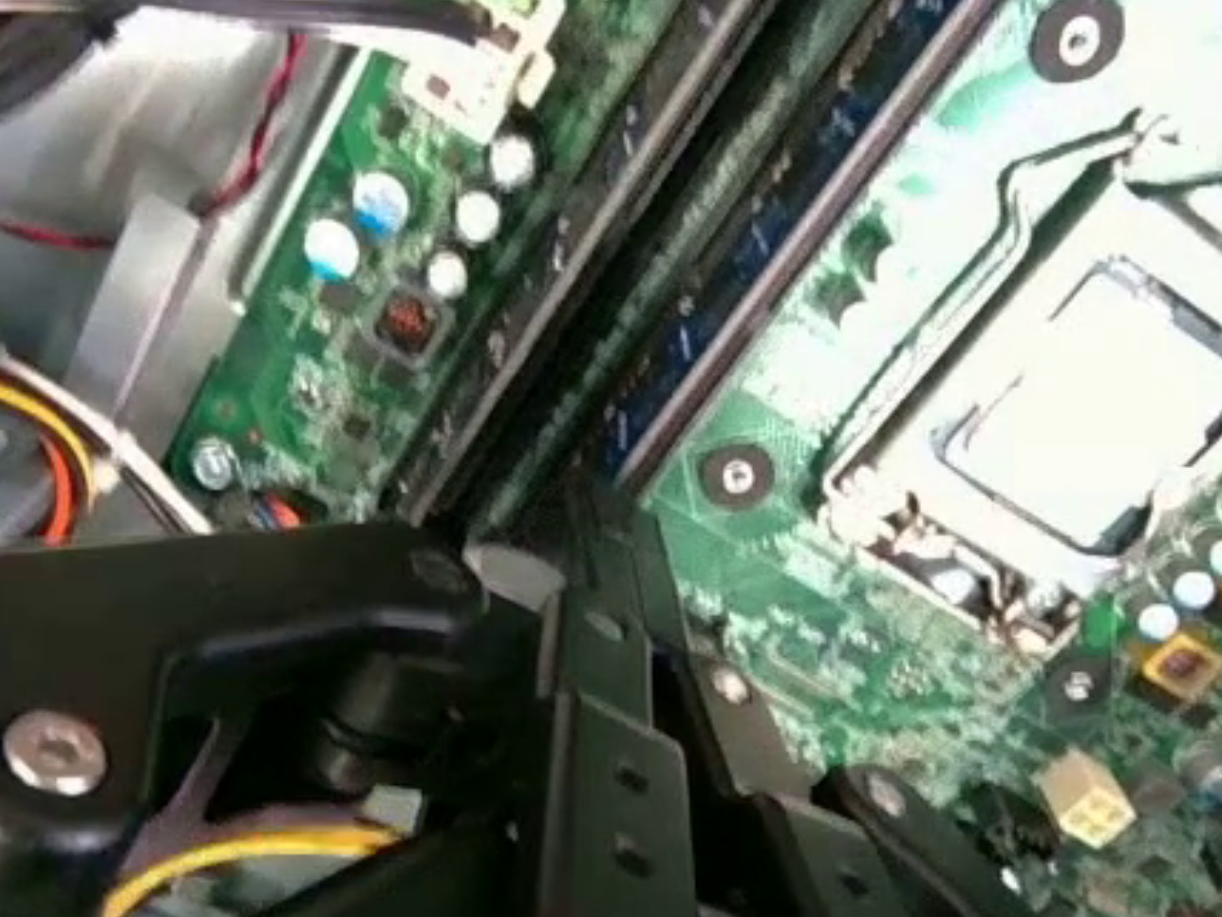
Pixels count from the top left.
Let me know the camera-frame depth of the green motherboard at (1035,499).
I'd say 176 millimeters.
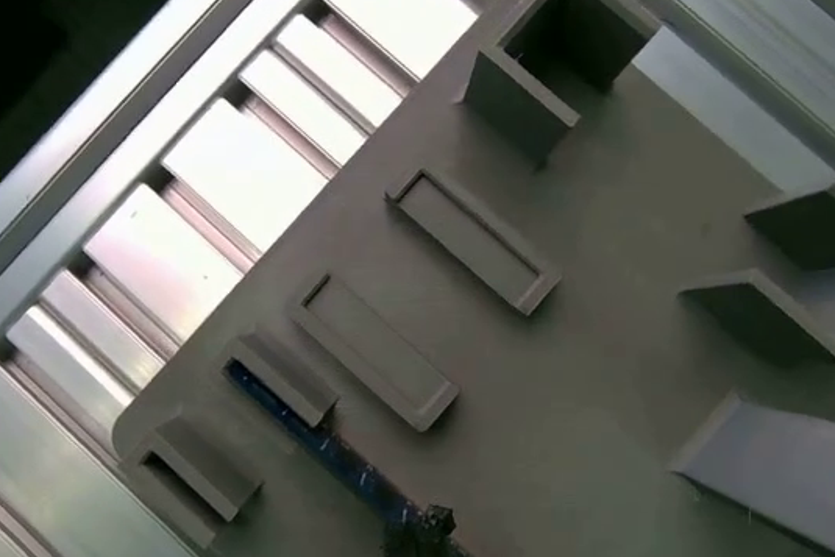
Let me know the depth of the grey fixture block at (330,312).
I'd say 191 millimeters.
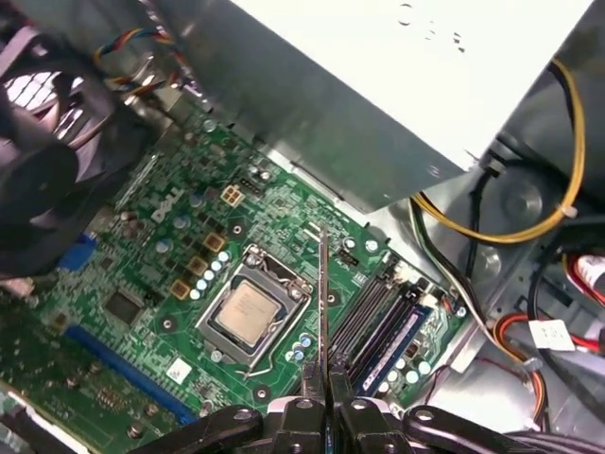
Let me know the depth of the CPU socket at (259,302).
I'd say 235 millimeters.
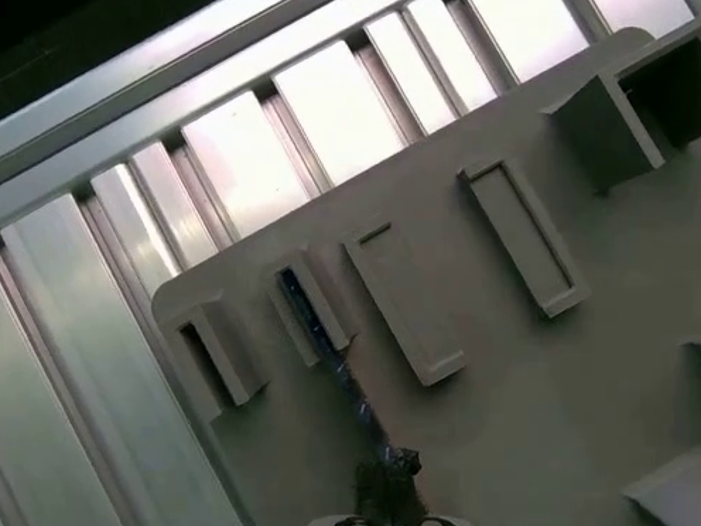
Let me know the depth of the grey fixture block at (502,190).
I'd say 190 millimeters.
